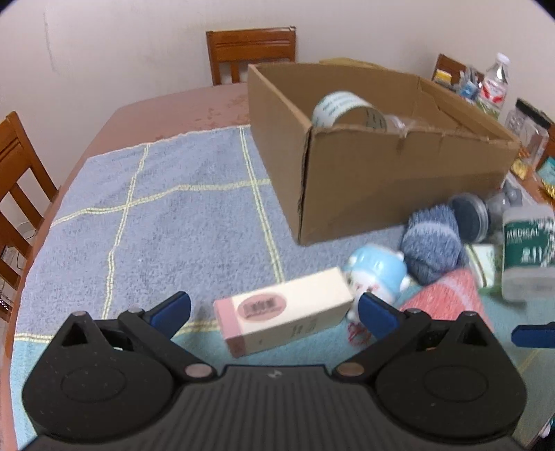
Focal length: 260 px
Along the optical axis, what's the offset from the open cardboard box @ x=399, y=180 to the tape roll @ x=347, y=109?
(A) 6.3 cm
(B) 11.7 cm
A
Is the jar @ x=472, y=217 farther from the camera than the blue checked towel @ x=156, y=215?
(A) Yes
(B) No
B
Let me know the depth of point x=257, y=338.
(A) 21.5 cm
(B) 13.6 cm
B
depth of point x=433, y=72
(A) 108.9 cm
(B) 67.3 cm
A
